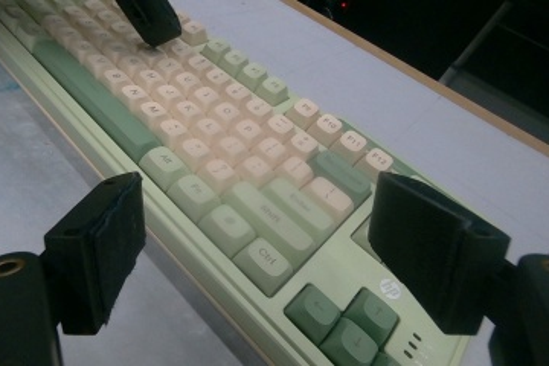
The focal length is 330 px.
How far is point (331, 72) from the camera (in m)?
0.356
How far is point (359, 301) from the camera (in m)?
0.145
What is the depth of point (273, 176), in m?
0.183
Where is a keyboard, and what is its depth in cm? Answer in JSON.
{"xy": [260, 170], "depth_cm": 17.9}
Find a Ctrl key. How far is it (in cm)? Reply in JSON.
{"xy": [260, 261], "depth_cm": 14.4}
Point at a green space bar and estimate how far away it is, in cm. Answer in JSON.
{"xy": [121, 124], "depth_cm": 18.0}
